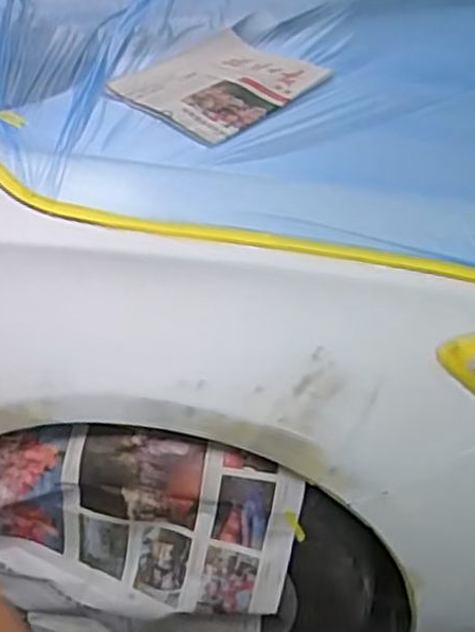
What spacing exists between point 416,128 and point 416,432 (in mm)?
387

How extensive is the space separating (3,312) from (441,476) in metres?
0.544

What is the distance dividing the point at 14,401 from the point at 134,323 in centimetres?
17.9

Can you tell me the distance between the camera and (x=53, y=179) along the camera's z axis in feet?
2.738

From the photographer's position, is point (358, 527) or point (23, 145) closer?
point (23, 145)

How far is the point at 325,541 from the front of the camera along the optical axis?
1.046 metres

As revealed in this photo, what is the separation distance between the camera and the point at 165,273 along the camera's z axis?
842mm

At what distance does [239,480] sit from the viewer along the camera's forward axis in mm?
987

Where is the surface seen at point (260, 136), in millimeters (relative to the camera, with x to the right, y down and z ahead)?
(28, -220, 935)

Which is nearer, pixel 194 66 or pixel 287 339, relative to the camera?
pixel 287 339

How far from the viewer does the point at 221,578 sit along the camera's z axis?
1036 mm

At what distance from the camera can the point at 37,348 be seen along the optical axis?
2.883 feet

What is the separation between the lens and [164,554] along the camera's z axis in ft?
3.446

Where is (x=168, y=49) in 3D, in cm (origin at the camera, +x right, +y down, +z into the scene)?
(-9.7, -37.9, 106.2)

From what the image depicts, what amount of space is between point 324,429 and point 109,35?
61.9cm

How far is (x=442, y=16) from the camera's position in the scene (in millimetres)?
1290

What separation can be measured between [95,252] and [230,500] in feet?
1.230

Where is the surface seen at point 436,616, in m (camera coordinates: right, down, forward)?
(0.261, 0.401, 1.096)

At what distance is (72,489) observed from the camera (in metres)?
1.022

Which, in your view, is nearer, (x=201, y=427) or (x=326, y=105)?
(x=201, y=427)

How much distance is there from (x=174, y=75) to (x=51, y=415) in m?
0.474
